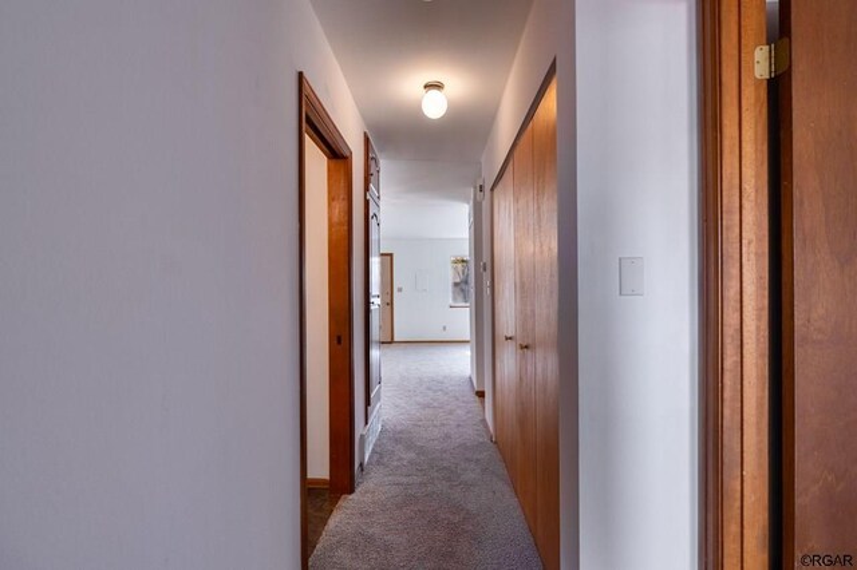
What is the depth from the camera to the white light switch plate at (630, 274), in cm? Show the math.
Opposite edges: (631, 256), (631, 296)
Actual size parallel to the image plane: about 11.5 cm
Apparent size = 296 - 256 = 40 px
Focal length: about 420 px
Distance from the camera = focal length * actual size / apparent size = 420 * 11.5 / 40 = 120.8 cm
